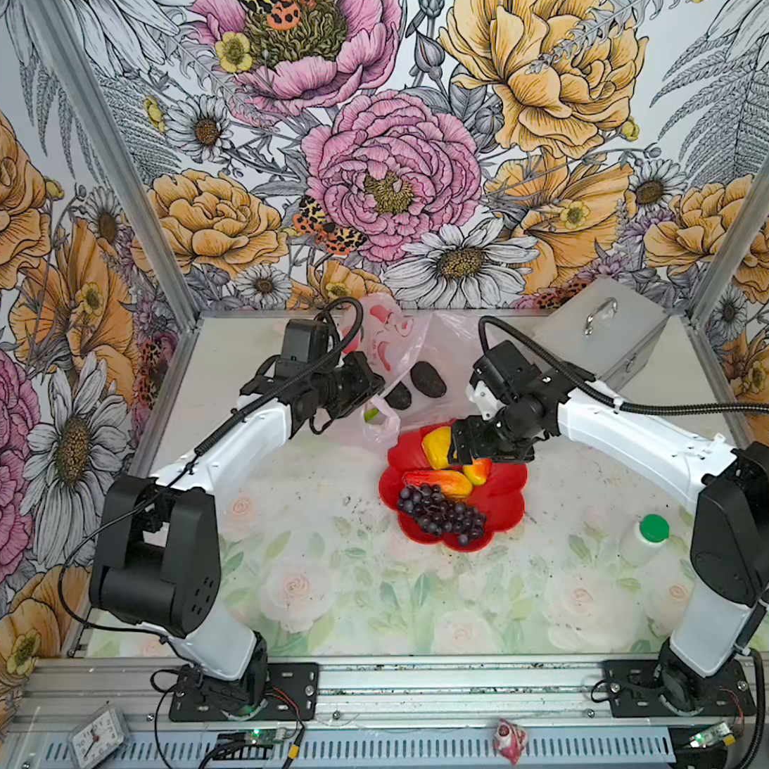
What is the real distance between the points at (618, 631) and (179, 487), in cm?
68.1
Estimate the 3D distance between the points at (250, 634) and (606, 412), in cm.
50.0
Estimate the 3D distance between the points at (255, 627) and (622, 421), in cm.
62.7
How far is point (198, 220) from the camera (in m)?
1.101
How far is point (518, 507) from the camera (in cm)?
88.6
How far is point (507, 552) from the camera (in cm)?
88.6
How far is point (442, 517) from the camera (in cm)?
88.2
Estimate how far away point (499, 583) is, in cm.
85.3
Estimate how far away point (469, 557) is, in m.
0.879
